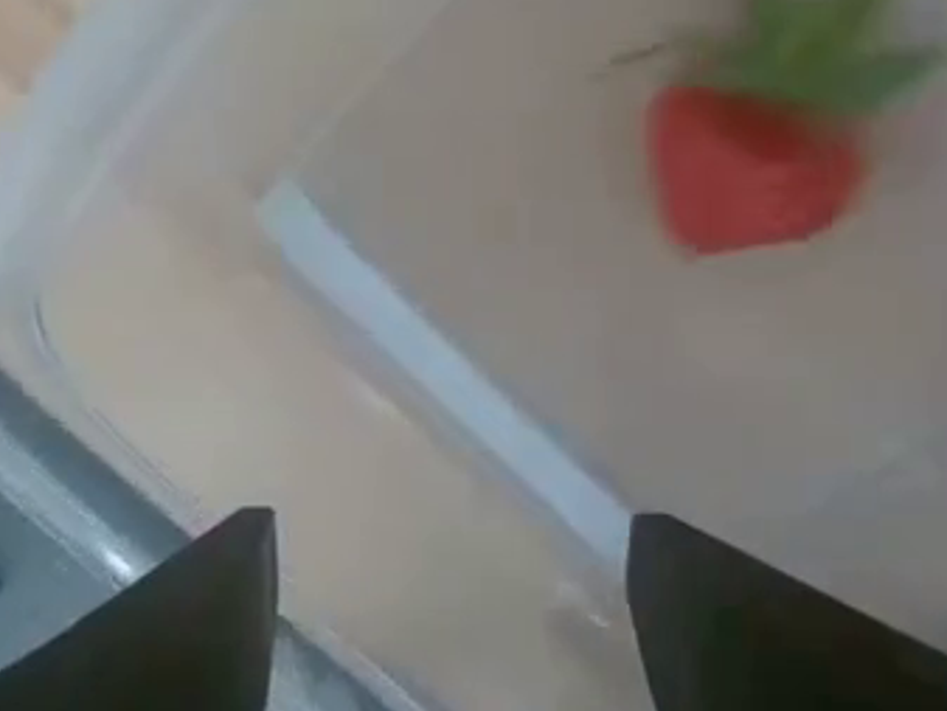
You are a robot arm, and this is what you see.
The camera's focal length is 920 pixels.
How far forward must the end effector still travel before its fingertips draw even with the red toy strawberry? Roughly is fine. 63 millimetres
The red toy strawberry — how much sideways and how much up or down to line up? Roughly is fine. right by 52 millimetres, then up by 40 millimetres
